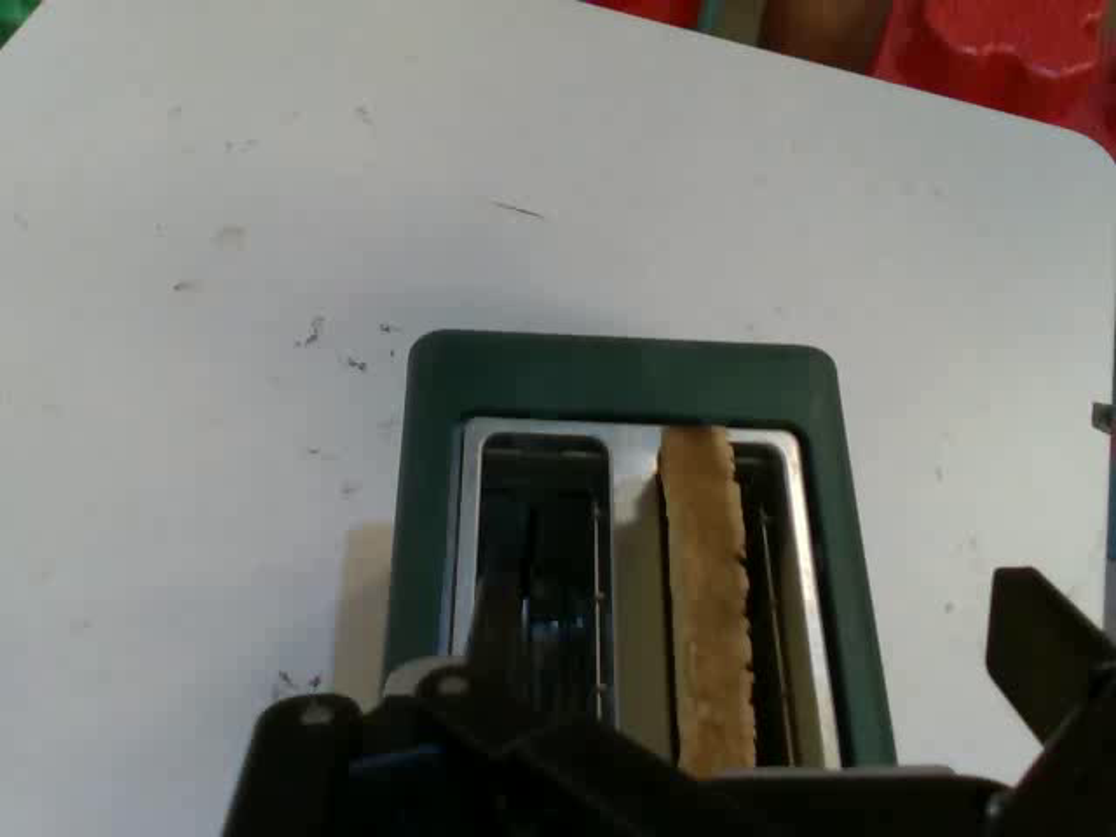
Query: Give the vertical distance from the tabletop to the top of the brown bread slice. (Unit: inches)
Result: 8.4in.
